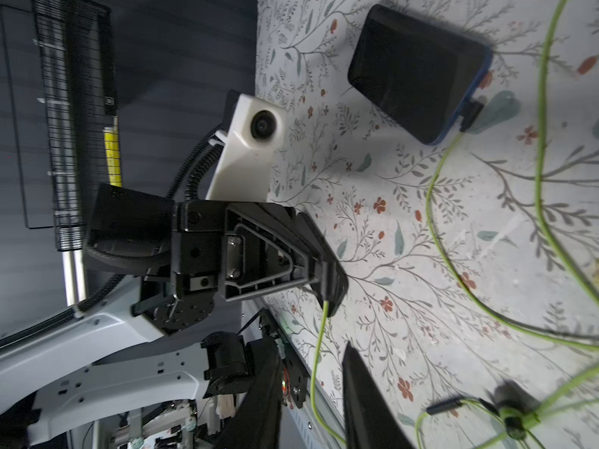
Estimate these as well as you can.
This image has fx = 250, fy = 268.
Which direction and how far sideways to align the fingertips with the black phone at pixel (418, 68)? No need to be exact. 9 cm right
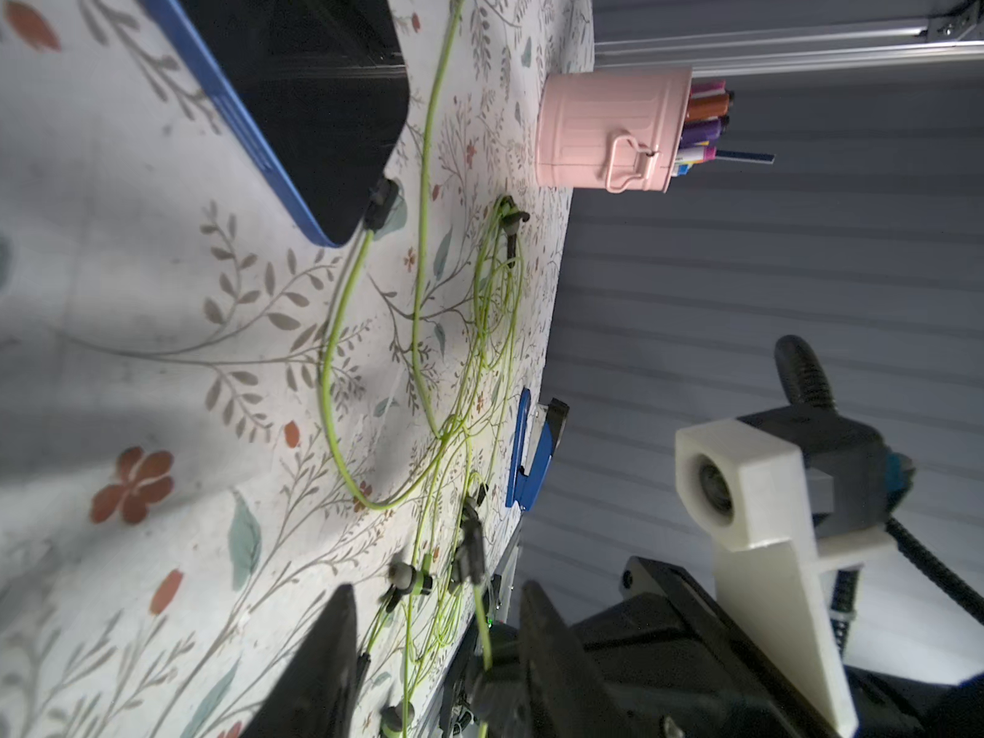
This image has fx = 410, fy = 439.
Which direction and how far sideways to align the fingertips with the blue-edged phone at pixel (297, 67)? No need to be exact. 3 cm left
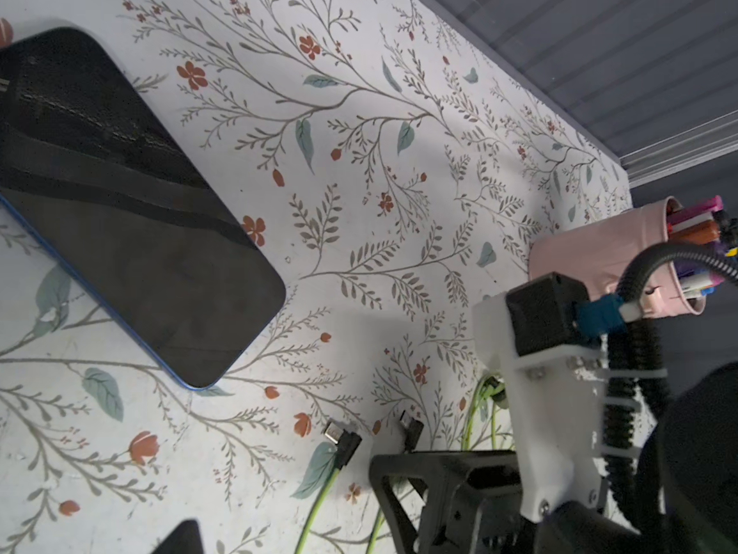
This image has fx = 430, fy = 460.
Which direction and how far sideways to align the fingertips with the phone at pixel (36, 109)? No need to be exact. 13 cm left
